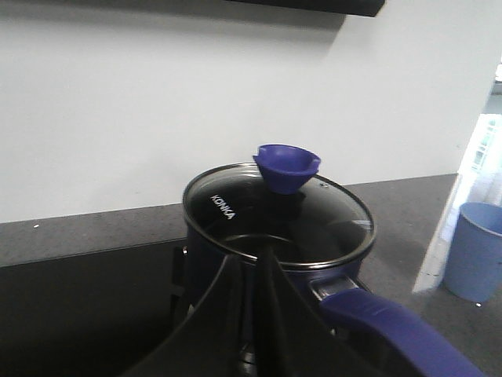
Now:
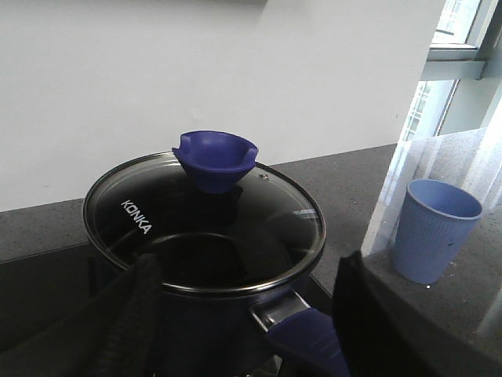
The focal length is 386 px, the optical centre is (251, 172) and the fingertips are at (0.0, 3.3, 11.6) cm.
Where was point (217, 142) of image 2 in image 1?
[287, 153]
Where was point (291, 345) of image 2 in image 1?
[340, 308]
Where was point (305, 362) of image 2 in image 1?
[352, 319]
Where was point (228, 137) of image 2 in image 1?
[296, 150]
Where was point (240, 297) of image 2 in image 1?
[301, 271]
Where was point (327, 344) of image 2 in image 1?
[371, 306]
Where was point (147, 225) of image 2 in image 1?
[231, 213]
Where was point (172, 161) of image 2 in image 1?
[248, 171]
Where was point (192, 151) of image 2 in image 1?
[268, 158]
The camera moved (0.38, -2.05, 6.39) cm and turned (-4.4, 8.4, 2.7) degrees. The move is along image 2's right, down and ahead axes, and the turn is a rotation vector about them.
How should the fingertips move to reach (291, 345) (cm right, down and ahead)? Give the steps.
Same point in image 1: (340, 308)
Lens distortion: small
Corrected for the turn = (340, 308) rotated by (4.4, -8.4, -2.7) degrees = (286, 270)
Disparity in y = 270 - 345 = -75 px
Pixels from centre = 270 - 172 = 98 px
Depth = (focal length * move down - pixels from centre * move ahead) / disparity = (386 * (-2.05) - 98 * 6.39) / (-75) = (-791.3 - 626.22) / (-75) = -1417.52 / (-75) = 18.9 cm
Right of the camera = (x - centre x) * depth / focal length = (291 - 251) * 18.9 / 386 = 2.0 cm
Down from the camera = (y - centre y) * depth / focal length = (345 - 172) * 18.9 / 386 = 8.5 cm
Offset = (right, down, depth) - fingertips = (2.0, 8.5, 18.9) - (0.0, 3.3, 11.6) = (2.0, 5.2, 7.3) cm
Between the fingers? no
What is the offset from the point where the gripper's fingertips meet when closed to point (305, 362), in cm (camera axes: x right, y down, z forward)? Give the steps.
Same point in image 1: (352, 319)
Lens distortion: small
Corrected for the turn = (352, 319) rotated by (4.4, -8.4, -2.7) degrees = (297, 279)
Disparity in y = 279 - 362 = -83 px
Pixels from centre = 279 - 172 = 107 px
Depth = (focal length * move down - pixels from centre * move ahead) / disparity = (386 * (-2.05) - 107 * 6.39) / (-83) = (-791.3 - 683.73) / (-83) = -1475.03 / (-83) = 17.8 cm
Right of the camera: about 2.5 cm
Down from the camera: about 8.6 cm
Offset = (right, down, depth) - fingertips = (2.5, 8.6, 17.8) - (0.0, 3.3, 11.6) = (2.5, 5.3, 6.2) cm
Between the fingers? no
